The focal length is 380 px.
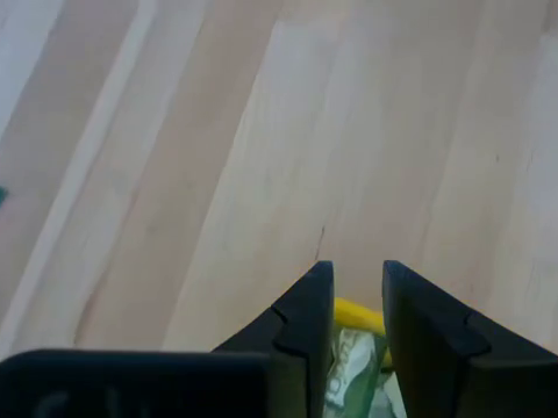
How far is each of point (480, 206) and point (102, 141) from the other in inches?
9.95

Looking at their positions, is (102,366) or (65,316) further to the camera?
(65,316)

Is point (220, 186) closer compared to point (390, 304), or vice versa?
point (390, 304)

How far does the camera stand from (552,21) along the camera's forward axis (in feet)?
0.86

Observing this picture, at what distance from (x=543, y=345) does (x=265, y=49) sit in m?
0.27

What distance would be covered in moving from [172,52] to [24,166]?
0.12 meters

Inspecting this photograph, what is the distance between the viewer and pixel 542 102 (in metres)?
0.25

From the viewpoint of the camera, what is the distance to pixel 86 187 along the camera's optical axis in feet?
0.82

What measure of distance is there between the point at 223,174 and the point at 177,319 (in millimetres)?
94

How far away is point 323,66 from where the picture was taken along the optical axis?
260 millimetres

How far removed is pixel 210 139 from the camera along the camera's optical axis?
0.25 metres

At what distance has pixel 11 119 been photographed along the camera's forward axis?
257mm

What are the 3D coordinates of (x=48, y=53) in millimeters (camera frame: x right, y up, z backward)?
(-154, 104, -265)

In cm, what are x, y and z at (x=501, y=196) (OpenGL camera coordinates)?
(15.1, 0.8, -24.2)

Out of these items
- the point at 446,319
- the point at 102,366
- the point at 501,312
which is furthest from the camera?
the point at 501,312

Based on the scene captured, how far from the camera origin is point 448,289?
23.3cm

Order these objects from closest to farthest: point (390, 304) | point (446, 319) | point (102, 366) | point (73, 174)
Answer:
point (102, 366) → point (446, 319) → point (390, 304) → point (73, 174)

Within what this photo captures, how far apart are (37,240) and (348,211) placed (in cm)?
19.4

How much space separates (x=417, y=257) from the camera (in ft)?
0.78

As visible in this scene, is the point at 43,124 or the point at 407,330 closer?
the point at 407,330

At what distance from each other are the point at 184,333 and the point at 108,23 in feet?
0.70

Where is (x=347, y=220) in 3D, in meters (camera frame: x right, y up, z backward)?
(0.044, -0.007, -0.242)

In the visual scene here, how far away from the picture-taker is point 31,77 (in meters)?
0.26
